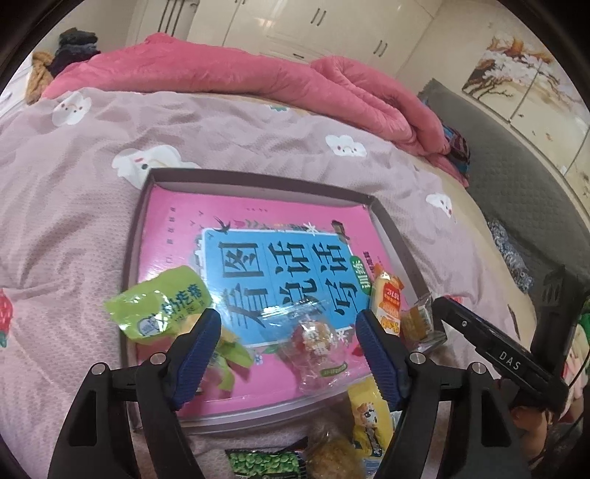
(1) How much farther off is the spot at pixel (383, 110) than the shallow grey box at (258, 177) in meters? Digits only.
Solution: 0.463
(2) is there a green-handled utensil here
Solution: No
(3) How much distance separates the camera from the orange pack at (387, 306) in meters? Digits only.
Solution: 0.204
(4) So how far away from us is the yellow pack at (369, 416) in this picture in meters? Digits only.
Solution: 0.120
(5) Depth reading at the green snack pack at (159, 307) in meters? Digits only.
Solution: 0.127
